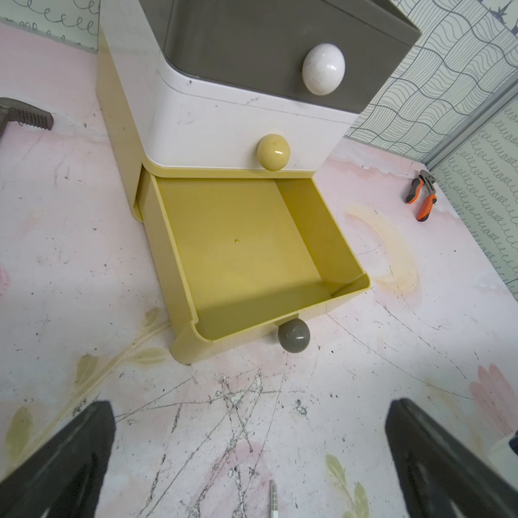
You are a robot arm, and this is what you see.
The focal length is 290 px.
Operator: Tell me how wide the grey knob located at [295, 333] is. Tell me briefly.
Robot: Just about 27 millimetres.
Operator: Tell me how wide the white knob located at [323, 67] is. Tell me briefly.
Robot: Just about 28 millimetres.
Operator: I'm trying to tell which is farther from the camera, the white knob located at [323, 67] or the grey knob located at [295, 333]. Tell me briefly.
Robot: I think the grey knob.
